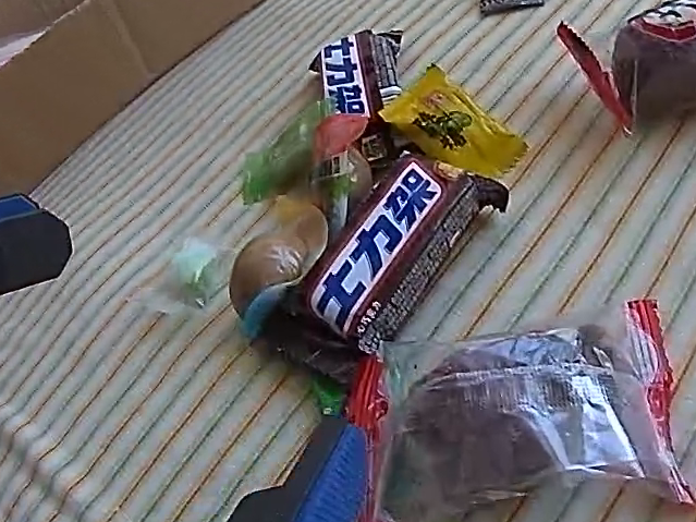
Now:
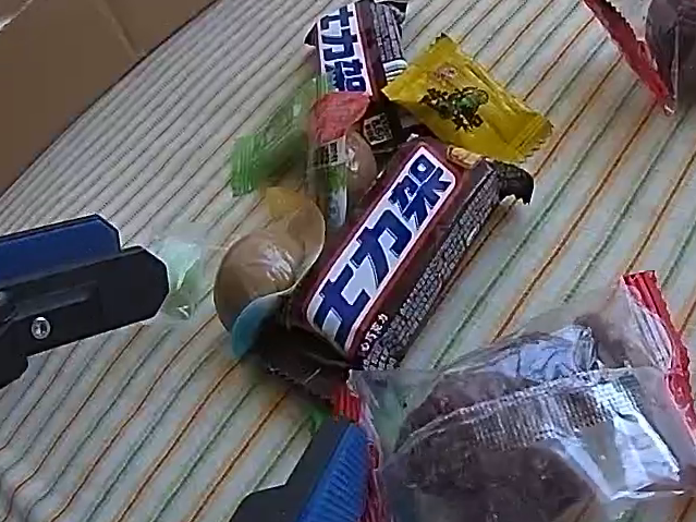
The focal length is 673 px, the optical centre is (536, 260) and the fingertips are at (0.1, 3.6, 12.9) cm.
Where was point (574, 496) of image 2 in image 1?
[537, 466]
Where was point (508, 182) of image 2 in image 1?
[486, 193]
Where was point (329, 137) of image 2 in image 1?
[332, 153]
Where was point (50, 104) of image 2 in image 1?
[71, 117]
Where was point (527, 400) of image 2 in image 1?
[513, 376]
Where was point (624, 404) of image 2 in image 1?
[597, 396]
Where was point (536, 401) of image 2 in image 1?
[521, 378]
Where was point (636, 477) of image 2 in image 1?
[592, 456]
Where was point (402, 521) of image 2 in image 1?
[389, 463]
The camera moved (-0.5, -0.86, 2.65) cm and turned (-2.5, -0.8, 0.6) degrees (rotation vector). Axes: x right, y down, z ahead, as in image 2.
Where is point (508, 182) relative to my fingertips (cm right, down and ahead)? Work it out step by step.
Match in image 1: (486, 193)
Lens distortion: small
Corrected for the turn = (486, 193) rotated by (2.5, 0.8, -0.6) degrees = (494, 164)
Disparity in y = 164 − 182 = -18 px
Pixels from centre = 164 − 260 = -96 px
Depth = (focal length × move down − pixels from centre × move ahead) / disparity = (673 × (-0.86) − (-96) × 2.65) / (-18) = (-578.78 − (-254.4)) / (-18) = -324.38 / (-18) = 18.0 cm
Right of the camera = (x − centre x) × depth / focal length = (508 − 536) × 18.0 / 673 = -0.7 cm
Down from the camera = (y − centre y) × depth / focal length = (182 − 260) × 18.0 / 673 = -2.1 cm
From the fingertips = (right, down, depth) − fingertips = (-0.7, -2.1, 18.0) − (0.1, 3.6, 12.9) = (-0.8, -5.7, 5.1) cm
Is that point where the fingertips would close? no
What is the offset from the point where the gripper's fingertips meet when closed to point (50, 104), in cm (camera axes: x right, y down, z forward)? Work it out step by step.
Match in image 1: (71, 117)
Lens distortion: too large to triangulate
Depth ≈ 23.5 cm
Right of the camera ≈ -21.6 cm
Down from the camera ≈ -7.0 cm
From the fingertips = (right, down, depth) − fingertips = (-21.6, -7.0, 23.5) − (0.1, 3.6, 12.9) = (-21.7, -10.6, 10.6) cm
Is that point where the fingertips would close? no
